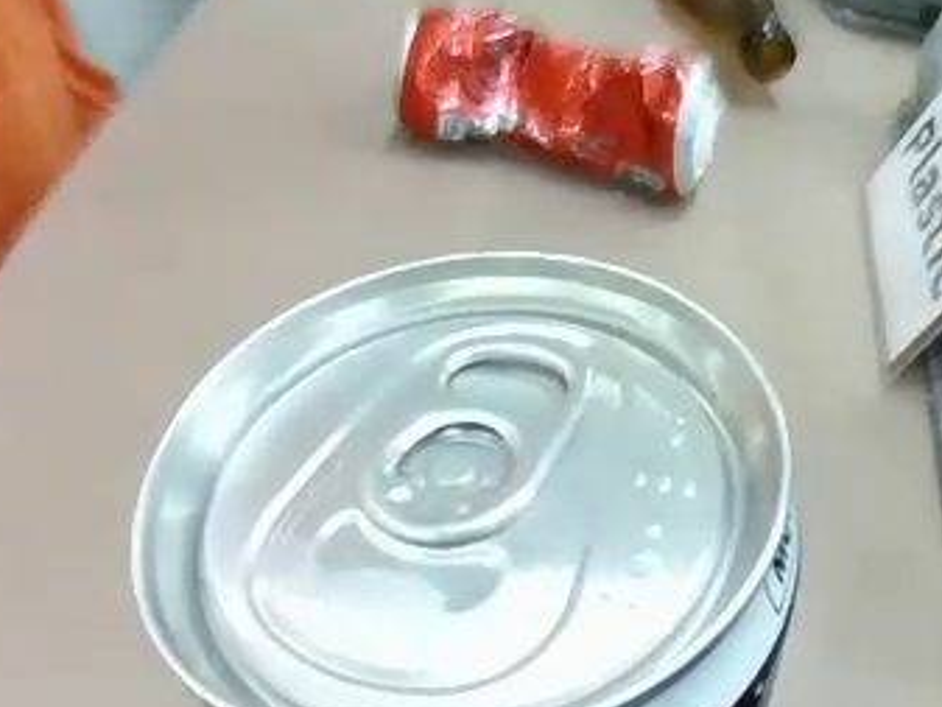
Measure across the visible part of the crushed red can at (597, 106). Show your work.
Physical span ≈ 12.5 cm
Edges: (403, 57), (715, 136)
Span in the image = sqrt((715 - 403)^2 + (136 - 57)^2) = 322 px
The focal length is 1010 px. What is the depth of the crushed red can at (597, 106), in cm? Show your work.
Depth = focal length * physical span / span in the image = 1010 * 12.5 / 322 = 39.2 cm
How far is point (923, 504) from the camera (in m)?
0.299
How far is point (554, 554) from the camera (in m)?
0.094
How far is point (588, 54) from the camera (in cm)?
37.5
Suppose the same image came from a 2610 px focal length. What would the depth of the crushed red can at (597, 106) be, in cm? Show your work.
Depth = focal length * physical span / span in the image = 2610 * 12.5 / 322 = 101.3 cm
